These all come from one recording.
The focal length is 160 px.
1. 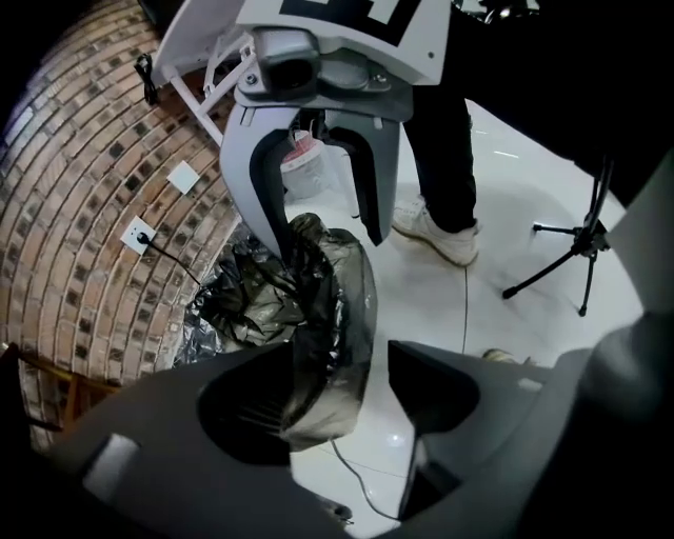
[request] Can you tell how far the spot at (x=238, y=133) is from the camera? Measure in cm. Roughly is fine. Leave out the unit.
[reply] 6
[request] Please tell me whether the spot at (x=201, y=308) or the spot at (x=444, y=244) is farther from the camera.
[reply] spot at (x=444, y=244)
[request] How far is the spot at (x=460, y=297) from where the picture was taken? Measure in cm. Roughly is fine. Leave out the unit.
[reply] 31
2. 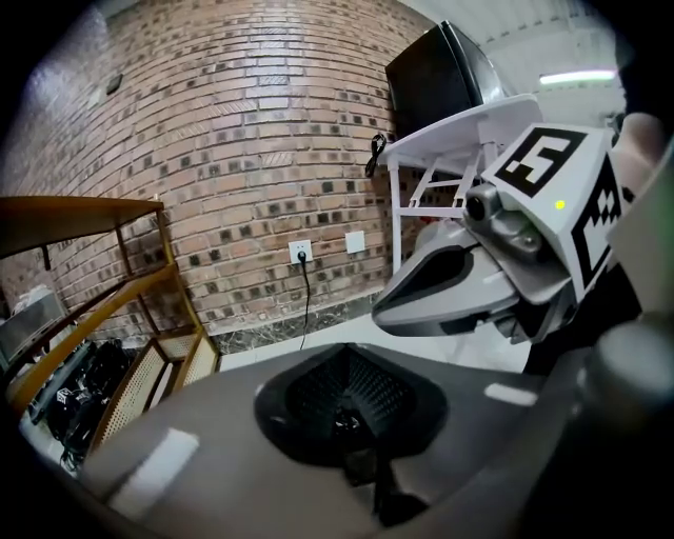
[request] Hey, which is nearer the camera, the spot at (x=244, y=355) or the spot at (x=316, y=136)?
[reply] spot at (x=316, y=136)
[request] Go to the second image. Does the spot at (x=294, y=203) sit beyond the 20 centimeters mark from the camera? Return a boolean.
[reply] true
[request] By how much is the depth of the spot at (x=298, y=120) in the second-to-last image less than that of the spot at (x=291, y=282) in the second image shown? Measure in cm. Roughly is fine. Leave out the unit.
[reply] 57
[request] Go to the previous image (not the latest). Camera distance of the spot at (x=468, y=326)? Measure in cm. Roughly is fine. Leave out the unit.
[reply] 27
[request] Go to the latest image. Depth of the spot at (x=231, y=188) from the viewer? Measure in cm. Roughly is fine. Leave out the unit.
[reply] 46
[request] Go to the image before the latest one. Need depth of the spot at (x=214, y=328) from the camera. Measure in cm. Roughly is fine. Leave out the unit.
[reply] 16
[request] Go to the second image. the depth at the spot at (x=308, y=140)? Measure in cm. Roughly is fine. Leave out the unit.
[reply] 50
